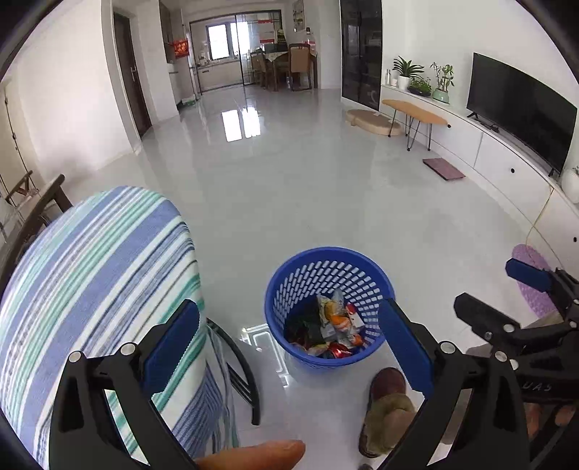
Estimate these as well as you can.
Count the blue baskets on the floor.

There is one blue basket on the floor.

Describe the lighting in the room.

Bright, with light reflecting off the floor

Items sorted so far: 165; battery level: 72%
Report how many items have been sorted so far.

165 items

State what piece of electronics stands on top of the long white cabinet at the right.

A flat black television stands on the long white cabinet.

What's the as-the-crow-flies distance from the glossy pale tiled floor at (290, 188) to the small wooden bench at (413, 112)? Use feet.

3.6 ft

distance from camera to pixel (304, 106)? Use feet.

7.4 ft

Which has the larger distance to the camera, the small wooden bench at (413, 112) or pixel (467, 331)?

the small wooden bench at (413, 112)

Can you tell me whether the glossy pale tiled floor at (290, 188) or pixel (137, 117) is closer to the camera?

the glossy pale tiled floor at (290, 188)

